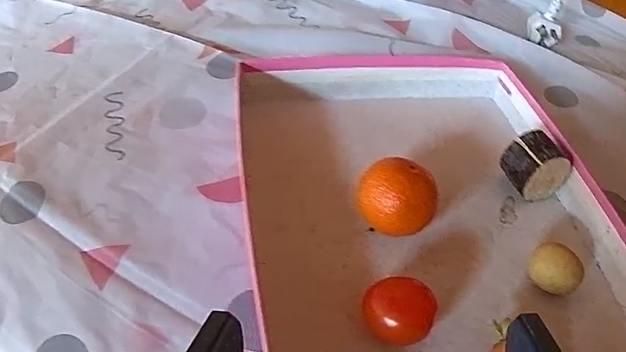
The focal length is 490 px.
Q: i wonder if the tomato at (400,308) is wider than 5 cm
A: No
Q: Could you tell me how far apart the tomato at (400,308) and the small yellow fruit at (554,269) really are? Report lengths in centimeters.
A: Approximately 8.3 cm
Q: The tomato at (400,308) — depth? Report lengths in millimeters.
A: Approximately 186 mm
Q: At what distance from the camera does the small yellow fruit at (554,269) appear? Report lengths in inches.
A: Approximately 8.6 in
